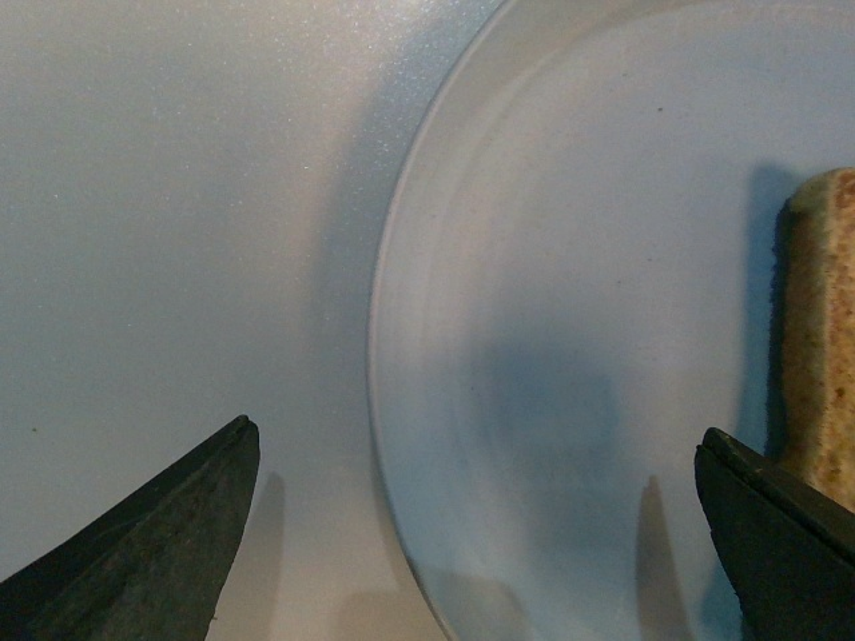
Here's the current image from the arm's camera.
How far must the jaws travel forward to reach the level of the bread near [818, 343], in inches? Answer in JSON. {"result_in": 0.8}
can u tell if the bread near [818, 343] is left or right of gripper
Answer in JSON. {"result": "right"}
